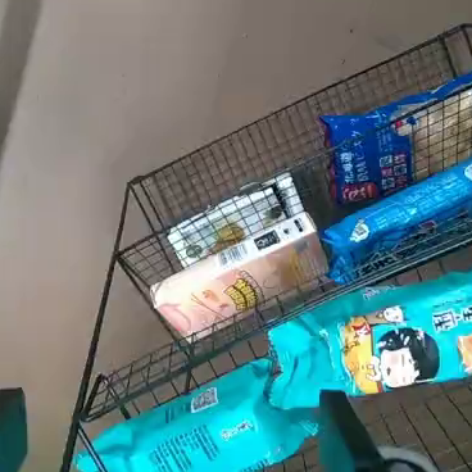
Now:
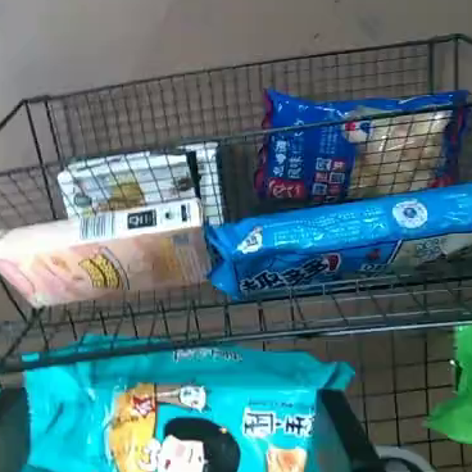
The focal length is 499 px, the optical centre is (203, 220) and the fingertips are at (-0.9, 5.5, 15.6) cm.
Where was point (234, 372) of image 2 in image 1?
[412, 292]
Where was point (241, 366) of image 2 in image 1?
[414, 288]
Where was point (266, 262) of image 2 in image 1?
[376, 245]
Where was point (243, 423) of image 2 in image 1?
[433, 324]
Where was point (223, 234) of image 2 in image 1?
[334, 232]
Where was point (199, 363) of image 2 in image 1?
[385, 296]
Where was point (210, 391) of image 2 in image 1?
[404, 307]
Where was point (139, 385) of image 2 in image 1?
[352, 319]
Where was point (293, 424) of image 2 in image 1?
[468, 313]
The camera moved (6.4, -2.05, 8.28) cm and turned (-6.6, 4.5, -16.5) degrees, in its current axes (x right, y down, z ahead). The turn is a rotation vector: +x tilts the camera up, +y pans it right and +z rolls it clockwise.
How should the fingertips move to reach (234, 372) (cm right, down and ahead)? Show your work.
Same point in image 1: (412, 292)
Lens distortion: small
Corrected for the turn = (412, 292) rotated by (6.6, -4.5, 16.5) degrees = (345, 282)
Disparity in x = 345 - 234 = 111 px
Pixels from centre = 345 - 203 = 142 px
Depth = (focal length * move right - pixels from centre * move ahead) / disparity = (499 * 6.4 - 142 * 8.28) / 111 = (3193.6 - 1175.76) / 111 = 2017.84 / 111 = 18.2 cm
Right of the camera = (x - centre x) * depth / focal length = (234 - 203) * 18.2 / 499 = 1.1 cm
Down from the camera = (y - centre y) * depth / focal length = (372 - 220) * 18.2 / 499 = 5.5 cm
Offset = (right, down, depth) - fingertips = (1.1, 5.5, 18.2) - (-0.9, 5.5, 15.6) = (2.0, 0.0, 2.6) cm
Would the fingertips close on that exact spot? no
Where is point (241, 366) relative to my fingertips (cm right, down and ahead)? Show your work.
Same point in image 1: (414, 288)
Lens distortion: small
Corrected for the turn = (414, 288) rotated by (6.6, -4.5, 16.5) degrees = (348, 279)
Disparity in x = 348 - 241 = 107 px
Pixels from centre = 348 - 203 = 145 px
Depth = (focal length * move right - pixels from centre * move ahead) / disparity = (499 * 6.4 - 145 * 8.28) / 107 = (3193.6 - 1200.6) / 107 = 1993 / 107 = 18.6 cm
Right of the camera = (x - centre x) * depth / focal length = (241 - 203) * 18.6 / 499 = 1.4 cm
Down from the camera = (y - centre y) * depth / focal length = (366 - 220) * 18.6 / 499 = 5.4 cm
Offset = (right, down, depth) - fingertips = (1.4, 5.4, 18.6) - (-0.9, 5.5, 15.6) = (2.3, -0.1, 3.0) cm
Would the fingertips close on that exact spot? no
